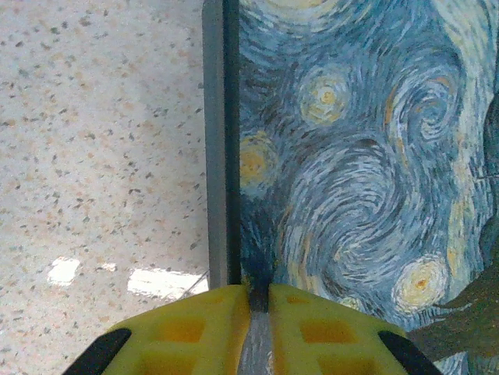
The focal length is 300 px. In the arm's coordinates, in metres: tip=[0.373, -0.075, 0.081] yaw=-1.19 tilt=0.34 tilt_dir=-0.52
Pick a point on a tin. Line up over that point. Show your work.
Tin: pixel (351, 155)
Spot straight below the gripper: (253, 298)
Offset right in the image ≈ 0.029 m
Offset up in the image ≈ 0.043 m
Image right, in the arm's axes = (cos(yaw), sin(yaw)) = (cos(-1.19), sin(-1.19)) = (0.372, -0.928)
Image up, in the arm's axes = (-sin(yaw), cos(yaw)) = (0.928, 0.372)
Move = offset right × image right + offset up × image up = 0.029 × (0.372, -0.928) + 0.043 × (0.928, 0.372) = (0.051, -0.011) m
Goal = tip + move = (0.373, -0.075) + (0.051, -0.011) = (0.424, -0.086) m
Length of the move = √(0.051² + (-0.011)²) = 0.052 m
Lined up before moving (within 0.02 m)? 0.052 ≥ 0.02, so no
